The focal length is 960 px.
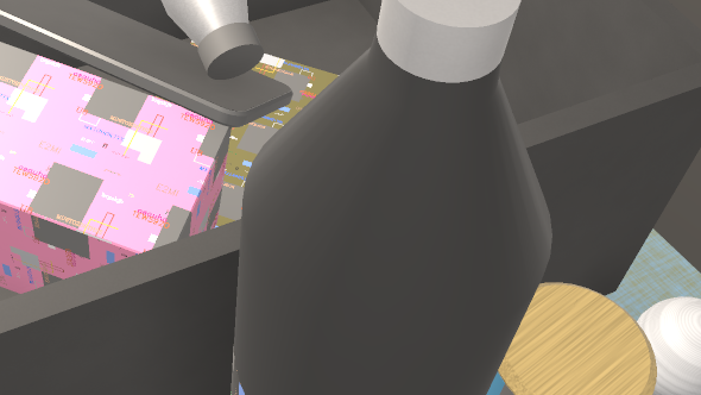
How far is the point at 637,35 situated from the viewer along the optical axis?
464 mm

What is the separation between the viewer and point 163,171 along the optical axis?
428mm

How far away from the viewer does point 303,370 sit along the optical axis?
0.887 feet

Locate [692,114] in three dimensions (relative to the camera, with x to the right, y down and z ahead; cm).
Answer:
(15.1, -3.7, 43.7)

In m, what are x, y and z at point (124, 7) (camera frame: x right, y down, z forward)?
(-0.144, -0.121, 0.603)

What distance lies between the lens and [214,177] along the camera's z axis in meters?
0.454

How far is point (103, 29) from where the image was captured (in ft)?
1.613

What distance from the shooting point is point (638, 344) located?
0.389 metres

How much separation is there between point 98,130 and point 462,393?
0.230 metres

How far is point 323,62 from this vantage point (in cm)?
65.0

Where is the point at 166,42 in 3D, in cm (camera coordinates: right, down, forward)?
(-9.8, -8.3, 50.6)

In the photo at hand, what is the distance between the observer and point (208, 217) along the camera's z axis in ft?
1.588

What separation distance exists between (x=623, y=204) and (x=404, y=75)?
0.282 meters

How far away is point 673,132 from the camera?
1.446 feet
